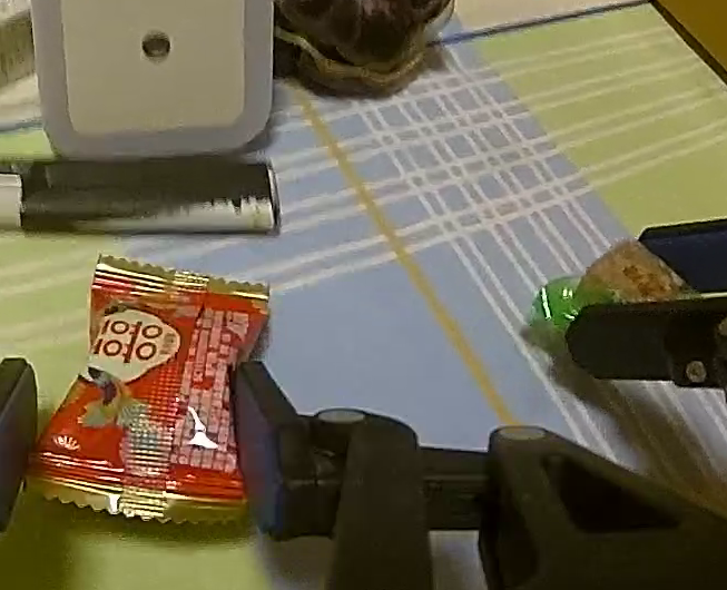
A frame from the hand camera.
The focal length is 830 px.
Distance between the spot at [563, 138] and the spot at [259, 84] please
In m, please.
0.109 m
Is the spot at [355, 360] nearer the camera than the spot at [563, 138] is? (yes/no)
yes
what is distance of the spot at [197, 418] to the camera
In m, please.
0.148 m
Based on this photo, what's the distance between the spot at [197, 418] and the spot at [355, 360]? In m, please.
0.064 m
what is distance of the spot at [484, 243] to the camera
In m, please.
0.237 m
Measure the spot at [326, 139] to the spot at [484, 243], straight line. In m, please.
0.057 m
